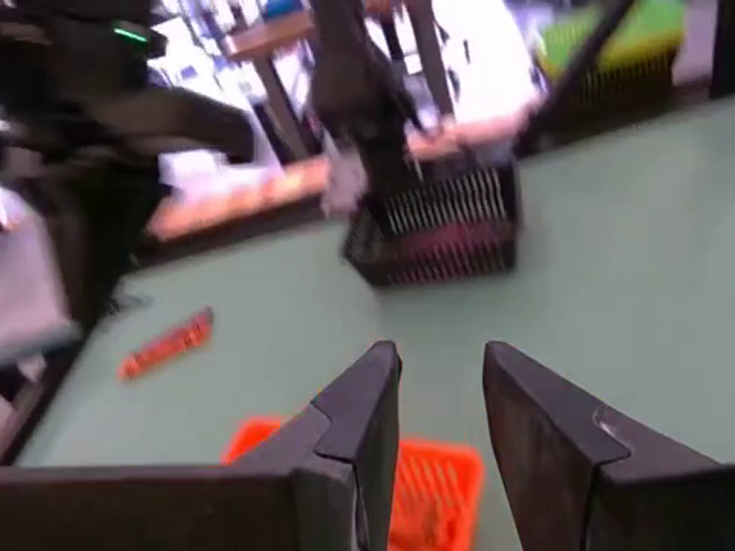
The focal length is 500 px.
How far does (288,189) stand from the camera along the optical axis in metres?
0.676

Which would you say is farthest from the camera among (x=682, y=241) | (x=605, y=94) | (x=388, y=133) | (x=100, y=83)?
(x=605, y=94)

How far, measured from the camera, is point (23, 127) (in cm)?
22.1

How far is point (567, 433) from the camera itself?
64 mm

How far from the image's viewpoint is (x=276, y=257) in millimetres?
564

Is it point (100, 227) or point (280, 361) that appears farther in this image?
point (280, 361)

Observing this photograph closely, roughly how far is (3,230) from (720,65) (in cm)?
373.6

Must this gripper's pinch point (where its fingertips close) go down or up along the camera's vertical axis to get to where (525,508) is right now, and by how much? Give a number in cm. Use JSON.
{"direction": "down", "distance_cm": 1.8}

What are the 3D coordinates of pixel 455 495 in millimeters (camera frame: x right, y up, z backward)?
(46, -115, -256)

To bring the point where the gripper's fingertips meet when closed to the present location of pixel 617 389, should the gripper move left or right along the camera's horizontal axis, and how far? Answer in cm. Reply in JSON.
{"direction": "right", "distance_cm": 14.2}

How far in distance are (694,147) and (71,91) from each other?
1.646 ft

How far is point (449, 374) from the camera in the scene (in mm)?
359

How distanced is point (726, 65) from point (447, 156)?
0.950ft

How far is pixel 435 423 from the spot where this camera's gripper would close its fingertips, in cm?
23.9

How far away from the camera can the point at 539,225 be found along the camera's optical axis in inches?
17.71

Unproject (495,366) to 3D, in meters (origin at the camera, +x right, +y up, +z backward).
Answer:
(0.024, -0.017, -0.092)

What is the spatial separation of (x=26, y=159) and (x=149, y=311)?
14.06 inches

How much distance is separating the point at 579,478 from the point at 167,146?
0.185m

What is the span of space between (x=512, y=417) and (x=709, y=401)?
264 mm

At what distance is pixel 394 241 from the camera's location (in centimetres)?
51.0

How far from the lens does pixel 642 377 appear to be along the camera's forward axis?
11.90 inches

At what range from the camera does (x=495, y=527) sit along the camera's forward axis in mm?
268

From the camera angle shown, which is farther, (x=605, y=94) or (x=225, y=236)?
(x=225, y=236)

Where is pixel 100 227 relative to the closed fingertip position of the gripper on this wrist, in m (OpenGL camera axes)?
(-0.139, 0.042, -0.126)

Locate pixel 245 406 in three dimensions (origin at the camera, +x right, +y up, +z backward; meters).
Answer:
(-0.097, -0.105, -0.404)

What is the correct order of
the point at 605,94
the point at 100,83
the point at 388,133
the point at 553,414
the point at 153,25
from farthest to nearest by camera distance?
1. the point at 605,94
2. the point at 388,133
3. the point at 153,25
4. the point at 100,83
5. the point at 553,414

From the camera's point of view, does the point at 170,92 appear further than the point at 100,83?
No
